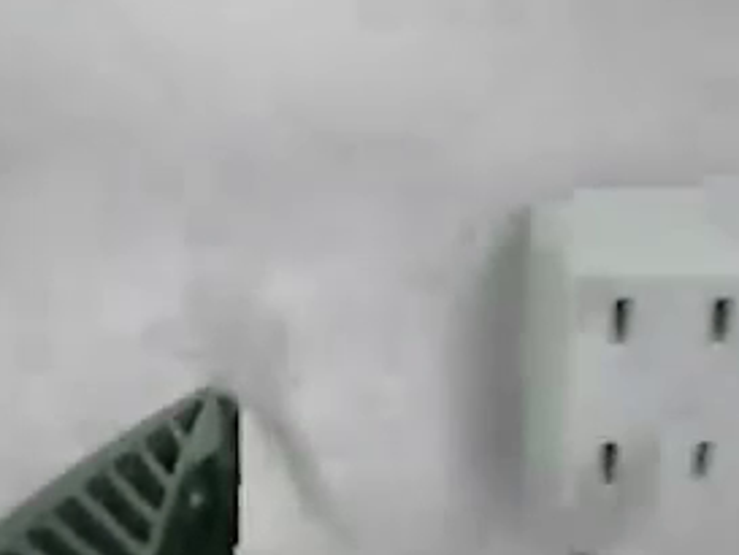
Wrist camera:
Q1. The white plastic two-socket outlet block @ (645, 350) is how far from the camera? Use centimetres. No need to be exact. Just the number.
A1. 17

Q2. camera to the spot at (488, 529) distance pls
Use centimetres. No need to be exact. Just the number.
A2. 19

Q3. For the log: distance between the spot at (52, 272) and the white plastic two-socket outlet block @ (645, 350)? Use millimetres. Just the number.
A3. 79

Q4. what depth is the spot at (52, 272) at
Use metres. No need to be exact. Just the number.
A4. 0.16

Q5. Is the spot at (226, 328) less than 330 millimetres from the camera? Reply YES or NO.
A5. YES.

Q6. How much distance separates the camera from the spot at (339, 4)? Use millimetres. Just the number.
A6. 143

